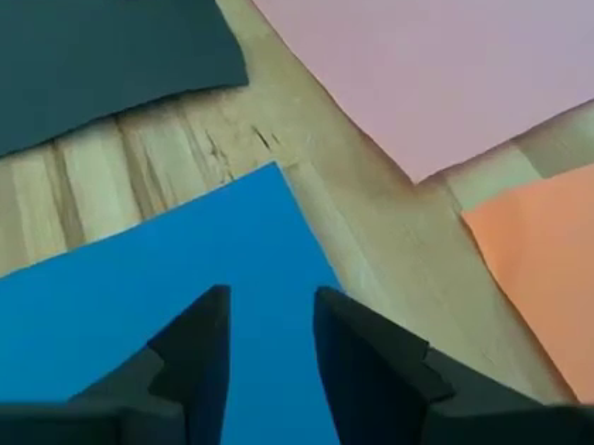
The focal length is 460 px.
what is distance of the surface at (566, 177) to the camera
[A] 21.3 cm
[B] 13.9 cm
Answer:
A
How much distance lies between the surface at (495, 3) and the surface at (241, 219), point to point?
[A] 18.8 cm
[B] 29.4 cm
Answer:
A
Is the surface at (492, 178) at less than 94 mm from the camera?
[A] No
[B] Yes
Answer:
A
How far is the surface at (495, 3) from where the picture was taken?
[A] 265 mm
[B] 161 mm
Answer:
A
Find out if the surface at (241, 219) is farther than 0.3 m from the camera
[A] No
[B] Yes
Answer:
A
